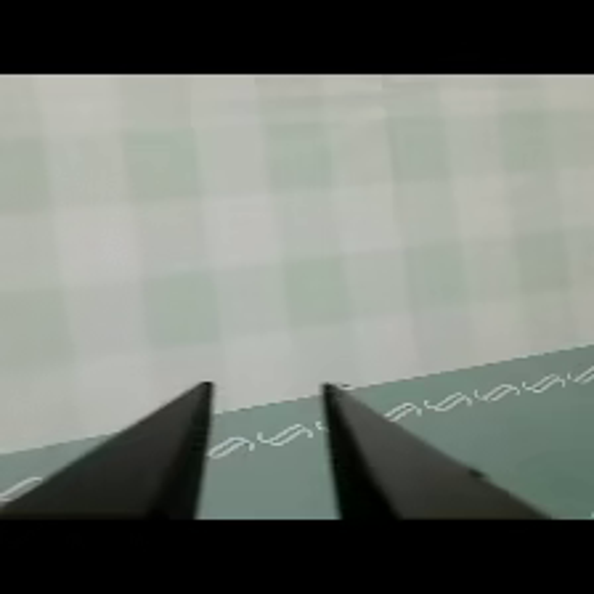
From the camera's point of view, is the surface at (348,120) more than 200 mm away? Answer: yes
Find the distance between the surface at (59,171) and the surface at (316,499). (Unit: mm) Answer: 223
Could you work out the distance between the surface at (324,319) and the surface at (420,184)? (Unit: mm) Answer: 103
Let me know the depth of the surface at (59,171). (Unit: mm) Answer: 324
Determine the distance from the surface at (186,338) to the surface at (255,465). (Unit: mm) Answer: 79
How far away does the surface at (316,499) sit from the point where this was shot? (Unit: mm) Answer: 355
What distance is the surface at (420,184) from the camera at? (Unit: mm) Answer: 384
